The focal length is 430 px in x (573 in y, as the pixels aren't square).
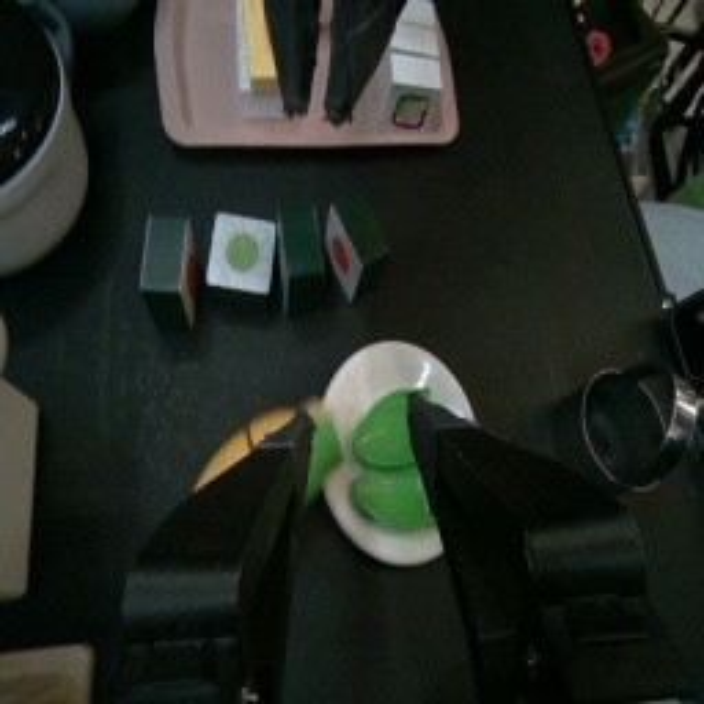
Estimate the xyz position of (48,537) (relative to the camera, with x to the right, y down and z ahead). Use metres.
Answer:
(-0.162, 0.073, 0.227)

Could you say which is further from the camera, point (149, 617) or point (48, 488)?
point (48, 488)

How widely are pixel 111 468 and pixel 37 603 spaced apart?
58 mm

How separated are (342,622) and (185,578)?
0.614 feet

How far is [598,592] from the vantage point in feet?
0.234

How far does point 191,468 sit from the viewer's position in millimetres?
244

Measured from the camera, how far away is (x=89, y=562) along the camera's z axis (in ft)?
0.742

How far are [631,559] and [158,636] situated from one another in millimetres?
78

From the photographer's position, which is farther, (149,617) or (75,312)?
(75,312)

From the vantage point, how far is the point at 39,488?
23.3cm

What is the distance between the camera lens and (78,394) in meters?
0.247

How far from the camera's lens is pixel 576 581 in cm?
7.1

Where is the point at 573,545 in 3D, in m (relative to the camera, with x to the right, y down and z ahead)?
(0.037, 0.024, 0.072)

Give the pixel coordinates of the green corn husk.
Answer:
(383, 466)

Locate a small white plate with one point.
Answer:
(441, 378)

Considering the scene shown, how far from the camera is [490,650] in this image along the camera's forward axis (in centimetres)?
9.9

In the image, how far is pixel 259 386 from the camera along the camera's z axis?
0.264 m
